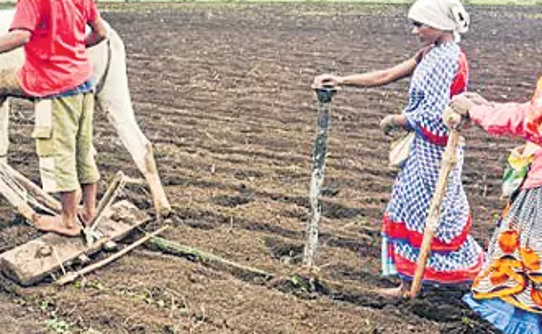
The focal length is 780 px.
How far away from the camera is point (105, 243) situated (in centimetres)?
547

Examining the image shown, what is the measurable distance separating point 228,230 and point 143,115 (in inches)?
176

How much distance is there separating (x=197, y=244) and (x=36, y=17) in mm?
2083

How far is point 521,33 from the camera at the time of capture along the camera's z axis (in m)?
24.9

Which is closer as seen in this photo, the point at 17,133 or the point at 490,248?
the point at 490,248

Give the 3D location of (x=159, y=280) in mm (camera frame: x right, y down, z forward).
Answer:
(-738, 751, 5158)

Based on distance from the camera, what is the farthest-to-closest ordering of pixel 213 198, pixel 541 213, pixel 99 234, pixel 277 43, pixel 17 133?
pixel 277 43 → pixel 17 133 → pixel 213 198 → pixel 99 234 → pixel 541 213

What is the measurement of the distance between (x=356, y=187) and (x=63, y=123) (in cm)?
309

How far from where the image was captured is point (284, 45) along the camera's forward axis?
63.3ft

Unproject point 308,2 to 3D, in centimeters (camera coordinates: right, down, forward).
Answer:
(230, -1010, 4779)

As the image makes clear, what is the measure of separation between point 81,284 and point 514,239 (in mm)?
2639

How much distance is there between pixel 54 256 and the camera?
512 cm

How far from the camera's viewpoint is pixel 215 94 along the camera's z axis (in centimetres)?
1180

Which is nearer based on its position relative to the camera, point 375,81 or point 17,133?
point 375,81

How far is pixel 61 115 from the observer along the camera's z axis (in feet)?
16.8

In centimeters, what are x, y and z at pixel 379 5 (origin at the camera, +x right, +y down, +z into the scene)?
(597, -900, 4388)

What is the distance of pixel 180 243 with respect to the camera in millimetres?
5820

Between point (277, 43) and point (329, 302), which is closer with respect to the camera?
point (329, 302)

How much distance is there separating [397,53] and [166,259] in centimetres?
1364

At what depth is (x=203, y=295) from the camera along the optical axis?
16.3ft

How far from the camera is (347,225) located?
6.36 metres

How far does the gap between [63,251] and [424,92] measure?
2.57 meters

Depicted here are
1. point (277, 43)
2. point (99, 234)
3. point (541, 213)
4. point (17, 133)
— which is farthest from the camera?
point (277, 43)
